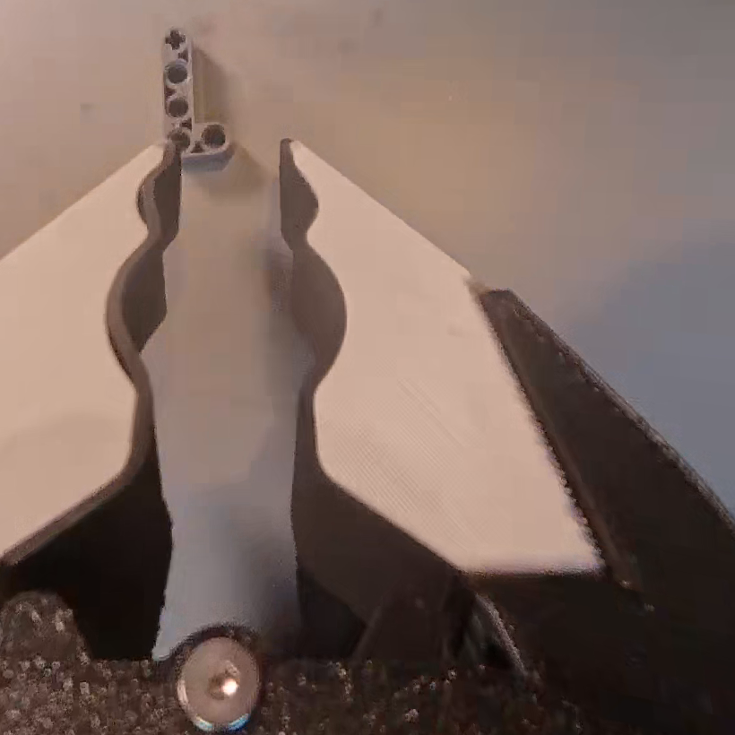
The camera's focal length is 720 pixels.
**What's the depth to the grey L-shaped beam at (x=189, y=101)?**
Looks like 152 millimetres.

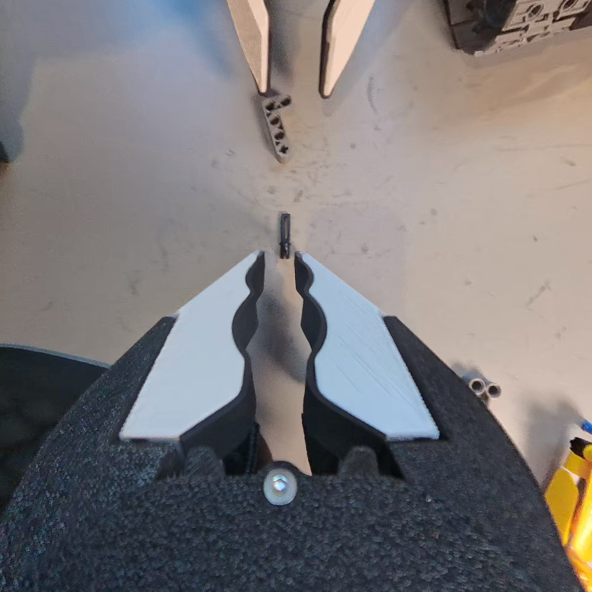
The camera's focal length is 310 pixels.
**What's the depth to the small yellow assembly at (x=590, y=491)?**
Looks like 139 millimetres.

